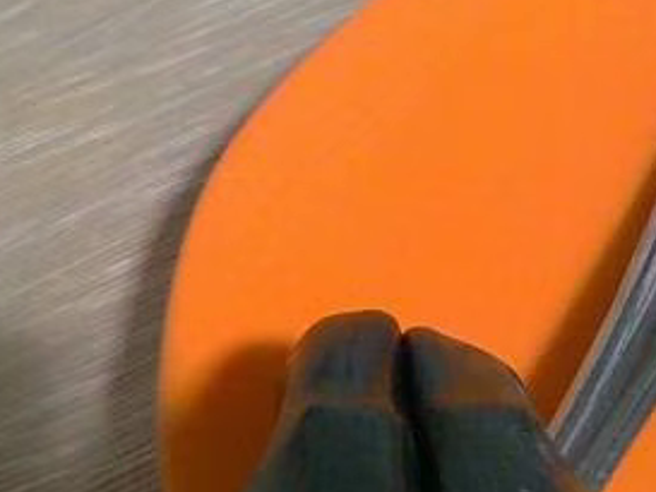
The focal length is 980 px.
Q1. Which is the closer of the two, the point at (212, 207) or the point at (597, 370)?
A1. I'd say the point at (597, 370).

Q2. For the point at (613, 488) and the point at (217, 200), whose distance to the camera is larger?
A2. The more distant is the point at (217, 200).

Q3. Between the point at (135, 277) and the point at (613, 488), what's the distance, in inches? Round it.
A3. I'd say 3 in.

Q4. distance camera the point at (162, 171)
Measure in inches. Round it.
A4. About 6 in from the camera.

Q5. Report the depth value at the point at (135, 277). Measure in inches. Round it.
A5. Approximately 6 in.

